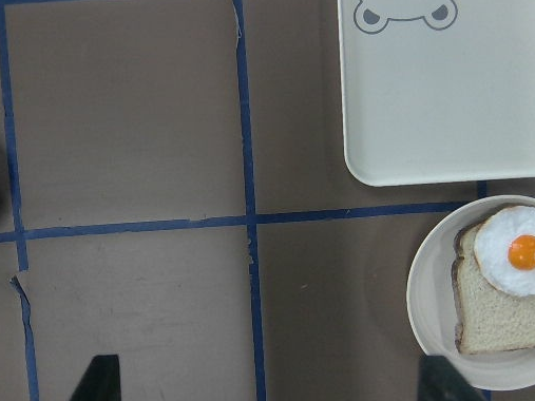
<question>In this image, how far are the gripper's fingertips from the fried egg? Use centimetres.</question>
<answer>41.9 centimetres</answer>
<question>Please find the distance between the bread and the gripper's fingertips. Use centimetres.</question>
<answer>42.6 centimetres</answer>
